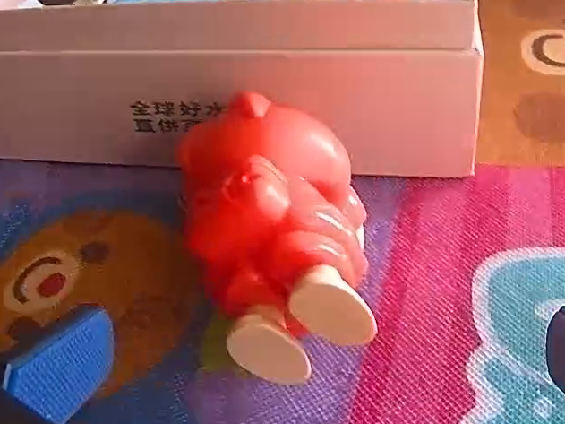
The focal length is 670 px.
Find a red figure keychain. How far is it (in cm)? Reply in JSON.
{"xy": [276, 215], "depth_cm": 16.3}
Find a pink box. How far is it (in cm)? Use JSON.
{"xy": [97, 82], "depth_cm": 23.6}
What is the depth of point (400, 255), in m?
0.212
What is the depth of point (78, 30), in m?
0.227
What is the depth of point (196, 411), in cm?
16.6
